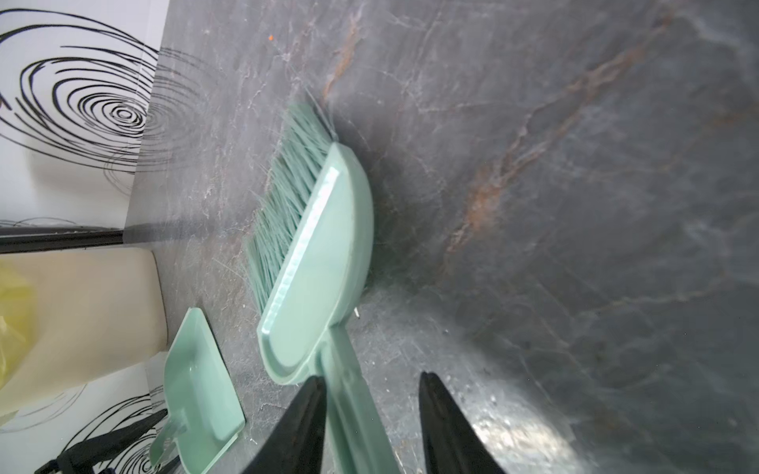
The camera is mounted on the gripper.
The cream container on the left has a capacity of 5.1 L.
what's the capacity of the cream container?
5.1 L
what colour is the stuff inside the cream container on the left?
yellow
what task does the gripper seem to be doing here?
sweeping the surface with a brush
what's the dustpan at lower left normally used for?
collecting dirt and debris
Is the pointing axis of your fingers within 1 cm of the green brush at (317, 267)?
No.
